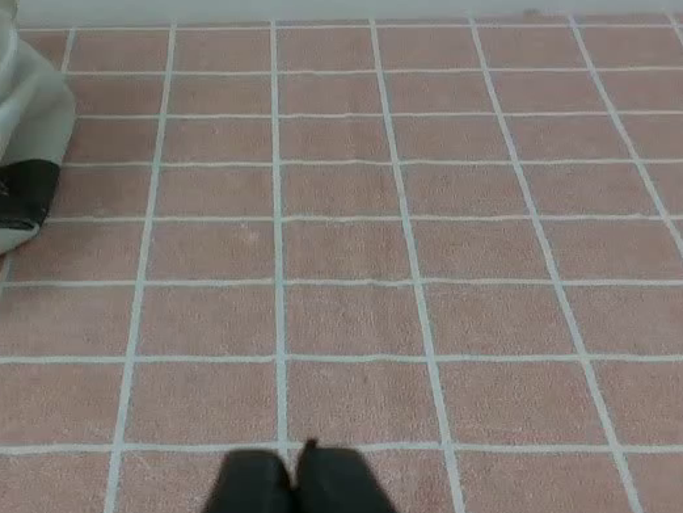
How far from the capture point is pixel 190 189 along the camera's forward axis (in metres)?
0.466

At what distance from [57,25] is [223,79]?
10.9 cm

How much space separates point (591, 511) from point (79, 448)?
0.150 m

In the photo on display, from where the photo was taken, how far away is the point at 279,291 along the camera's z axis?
41.9cm

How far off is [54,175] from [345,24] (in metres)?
0.207

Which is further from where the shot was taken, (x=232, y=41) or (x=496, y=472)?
(x=232, y=41)

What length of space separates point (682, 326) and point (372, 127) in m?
0.159

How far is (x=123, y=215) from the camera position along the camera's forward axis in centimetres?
44.9

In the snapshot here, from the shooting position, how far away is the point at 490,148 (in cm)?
50.6

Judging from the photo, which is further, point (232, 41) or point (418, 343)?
point (232, 41)

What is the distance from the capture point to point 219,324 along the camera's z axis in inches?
15.82

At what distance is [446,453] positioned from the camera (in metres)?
0.363

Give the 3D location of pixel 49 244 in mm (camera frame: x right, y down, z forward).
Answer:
(-107, -4, 430)

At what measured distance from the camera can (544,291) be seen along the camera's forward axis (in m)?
0.430

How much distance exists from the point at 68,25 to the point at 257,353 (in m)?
0.271

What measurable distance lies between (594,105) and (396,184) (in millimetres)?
115

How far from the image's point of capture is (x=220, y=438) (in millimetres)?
360

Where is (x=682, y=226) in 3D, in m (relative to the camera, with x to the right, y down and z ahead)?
(0.129, -0.012, 0.469)

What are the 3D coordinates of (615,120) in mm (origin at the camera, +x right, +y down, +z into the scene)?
(119, -60, 533)

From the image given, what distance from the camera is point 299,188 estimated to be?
473 millimetres

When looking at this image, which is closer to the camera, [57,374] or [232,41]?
[57,374]
